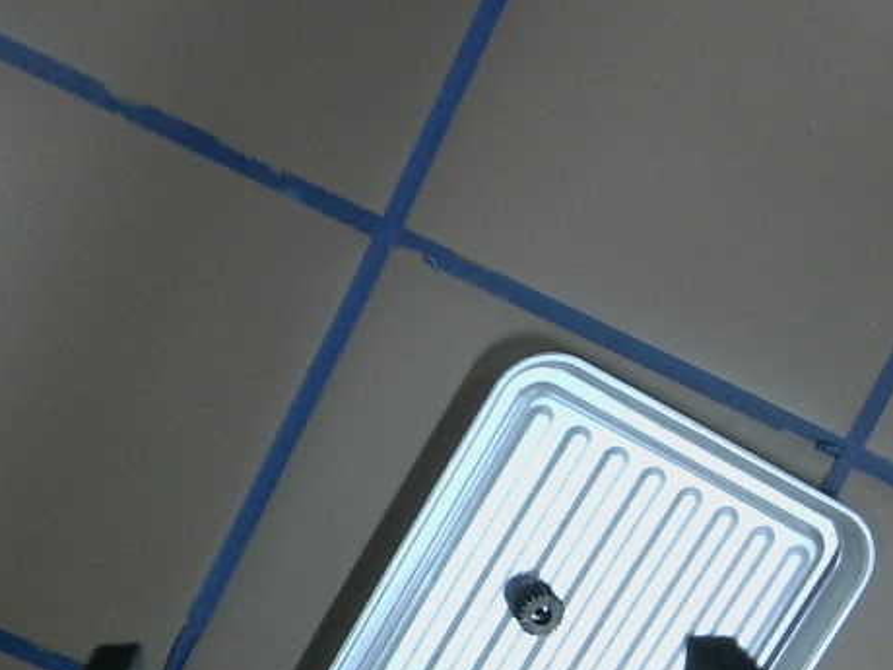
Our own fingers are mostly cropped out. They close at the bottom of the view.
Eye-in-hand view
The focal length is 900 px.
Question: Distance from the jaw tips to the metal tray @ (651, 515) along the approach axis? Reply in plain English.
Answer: Something like 247 millimetres.

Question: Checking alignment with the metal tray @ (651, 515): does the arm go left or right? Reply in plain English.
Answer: Right for the metal tray @ (651, 515).

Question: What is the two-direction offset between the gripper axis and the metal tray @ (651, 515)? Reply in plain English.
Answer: Shift 128 millimetres right and 50 millimetres down.

